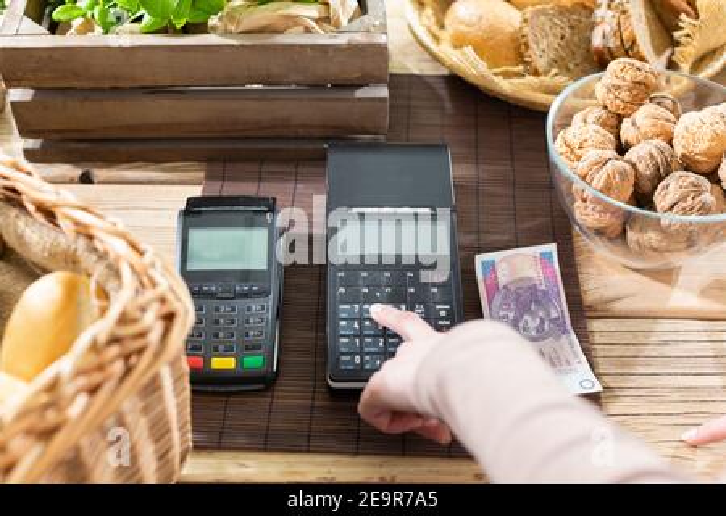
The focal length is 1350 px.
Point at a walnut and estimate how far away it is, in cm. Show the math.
Pixel: (583, 142)
Edges: (555, 147), (612, 136)
Size in pixels = √((612 - 555)² + (147 - 136)²) = 58 px
Actual size ≈ 4.2 cm
Depth = focal length · actual size / size in pixels = 1350 · 4.2 / 58 = 97.8 cm
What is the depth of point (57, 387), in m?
0.698
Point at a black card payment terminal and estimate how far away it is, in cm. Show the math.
Pixel: (388, 250)
Edges: (362, 386), (404, 144)
Size in pixels = √((404 - 362)² + (386 - 144)²) = 246 px
Actual size ≈ 17.7 cm
Depth = focal length · actual size / size in pixels = 1350 · 17.7 / 246 = 97.1 cm
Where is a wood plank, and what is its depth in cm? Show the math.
Pixel: (199, 112)
Edges: (15, 115), (386, 112)
Size in pixels = √((386 - 15)² + (115 - 112)²) = 371 px
Actual size ≈ 29.3 cm
Depth = focal length · actual size / size in pixels = 1350 · 29.3 / 371 = 106.6 cm
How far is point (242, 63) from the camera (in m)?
1.034
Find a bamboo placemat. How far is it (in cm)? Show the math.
Pixel: (483, 224)
Edges: (231, 447), (521, 108)
Size in pixels = √((521 - 231)² + (447 - 108)²) = 446 px
Actual size ≈ 35.0 cm
Depth = focal length · actual size / size in pixels = 1350 · 35.0 / 446 = 105.9 cm
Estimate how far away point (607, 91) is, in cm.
101.0
